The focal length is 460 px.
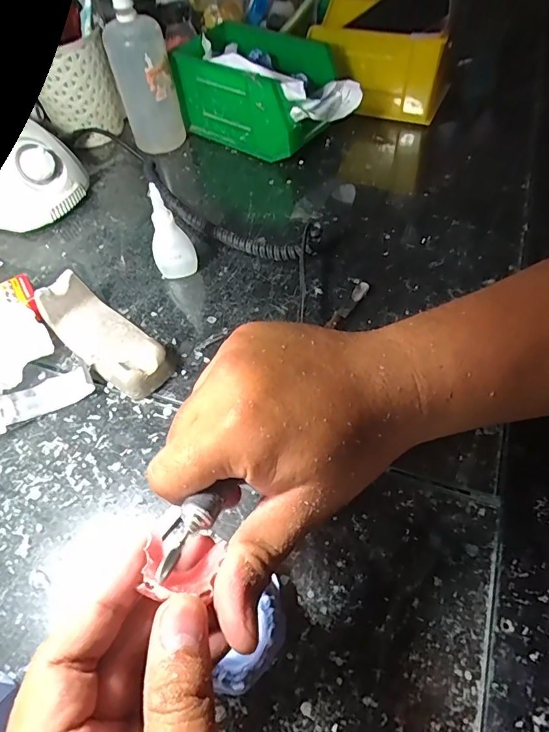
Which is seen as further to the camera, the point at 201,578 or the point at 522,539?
the point at 522,539

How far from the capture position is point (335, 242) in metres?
0.428

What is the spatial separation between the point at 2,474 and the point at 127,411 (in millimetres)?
91

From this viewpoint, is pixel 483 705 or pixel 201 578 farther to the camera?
pixel 483 705

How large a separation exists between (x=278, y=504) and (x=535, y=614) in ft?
0.527

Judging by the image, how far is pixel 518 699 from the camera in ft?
0.744

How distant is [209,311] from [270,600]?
0.236 metres

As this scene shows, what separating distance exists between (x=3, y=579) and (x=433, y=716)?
9.86 inches

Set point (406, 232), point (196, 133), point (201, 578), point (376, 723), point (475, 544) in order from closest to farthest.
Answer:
point (201, 578) → point (376, 723) → point (475, 544) → point (406, 232) → point (196, 133)

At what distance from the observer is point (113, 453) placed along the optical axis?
0.321 meters

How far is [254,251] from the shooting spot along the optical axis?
42.3 cm

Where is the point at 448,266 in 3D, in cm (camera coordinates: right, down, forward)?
(15.1, -8.6, 40.0)

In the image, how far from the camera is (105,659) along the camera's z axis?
0.178 m

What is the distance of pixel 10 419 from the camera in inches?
13.16

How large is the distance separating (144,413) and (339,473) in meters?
0.182

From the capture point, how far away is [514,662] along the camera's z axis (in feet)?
0.774

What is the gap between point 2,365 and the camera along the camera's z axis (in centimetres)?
34.7

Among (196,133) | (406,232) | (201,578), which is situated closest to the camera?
(201,578)

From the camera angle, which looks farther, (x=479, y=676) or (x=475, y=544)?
(x=475, y=544)

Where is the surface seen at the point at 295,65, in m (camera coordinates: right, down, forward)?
(0.023, -0.328, 0.504)

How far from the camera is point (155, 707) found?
15.5cm

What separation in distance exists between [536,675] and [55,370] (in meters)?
0.369

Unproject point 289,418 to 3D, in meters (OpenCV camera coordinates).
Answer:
(0.006, 0.022, 0.197)
